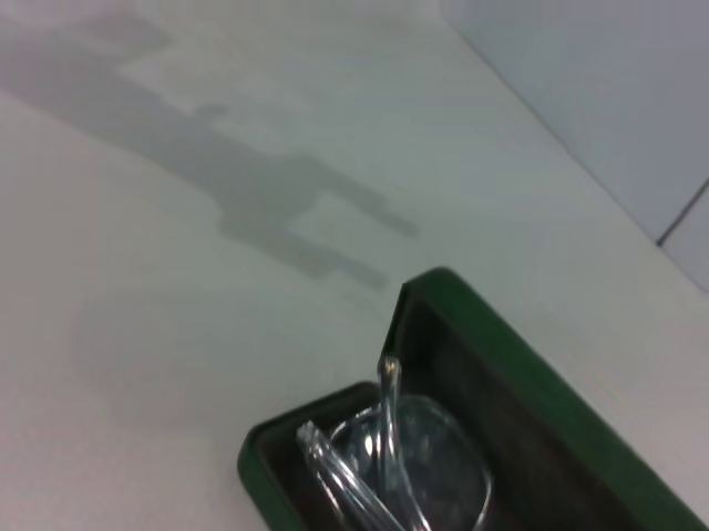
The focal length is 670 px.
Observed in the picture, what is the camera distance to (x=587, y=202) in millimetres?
510

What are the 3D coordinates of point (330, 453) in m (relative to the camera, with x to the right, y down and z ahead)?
(-0.011, 0.063, 0.230)

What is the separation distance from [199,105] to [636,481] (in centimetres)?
33.1

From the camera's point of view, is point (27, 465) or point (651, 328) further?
point (651, 328)

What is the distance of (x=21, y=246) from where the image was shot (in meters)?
0.285

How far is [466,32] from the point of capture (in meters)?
0.660

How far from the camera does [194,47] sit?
473mm

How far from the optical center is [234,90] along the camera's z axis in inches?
17.72

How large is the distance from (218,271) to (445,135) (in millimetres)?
257

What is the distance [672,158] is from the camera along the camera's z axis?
0.477 meters

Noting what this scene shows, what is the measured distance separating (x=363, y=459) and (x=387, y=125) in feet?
1.014

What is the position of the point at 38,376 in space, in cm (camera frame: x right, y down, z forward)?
(-11.7, 3.9, 24.5)

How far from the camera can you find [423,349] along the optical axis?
9.36 inches

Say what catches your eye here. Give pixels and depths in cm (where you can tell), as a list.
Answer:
- case (521, 361): 21.2 cm
- glasses (412, 469)

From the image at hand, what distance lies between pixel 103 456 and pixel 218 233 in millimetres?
134

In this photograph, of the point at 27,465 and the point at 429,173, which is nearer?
the point at 27,465

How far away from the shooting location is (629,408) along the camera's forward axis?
353mm

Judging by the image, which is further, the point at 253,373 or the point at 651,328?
the point at 651,328
